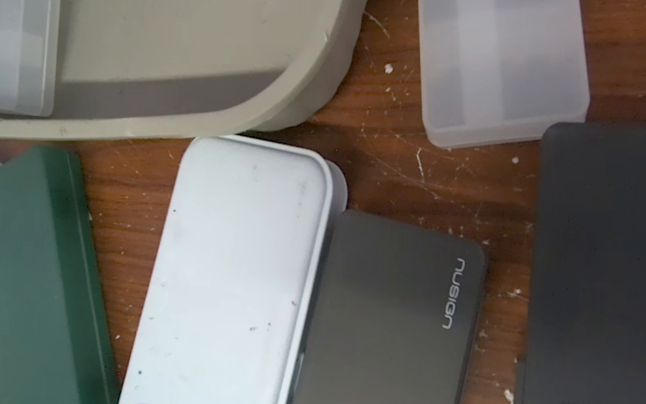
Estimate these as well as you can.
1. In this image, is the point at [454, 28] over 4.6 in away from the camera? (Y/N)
Y
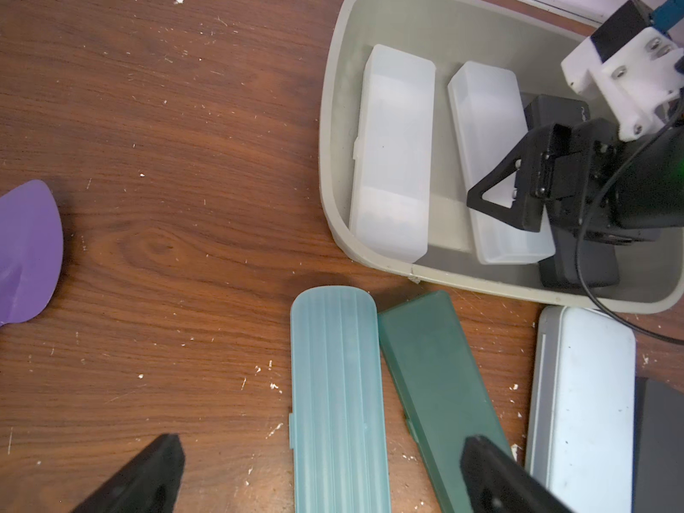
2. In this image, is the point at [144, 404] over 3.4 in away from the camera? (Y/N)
Y
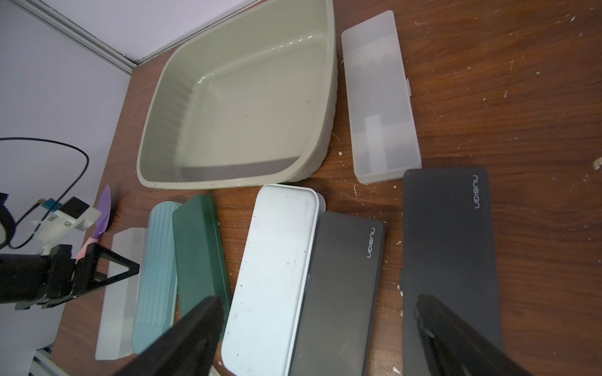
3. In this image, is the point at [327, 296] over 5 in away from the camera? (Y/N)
Y
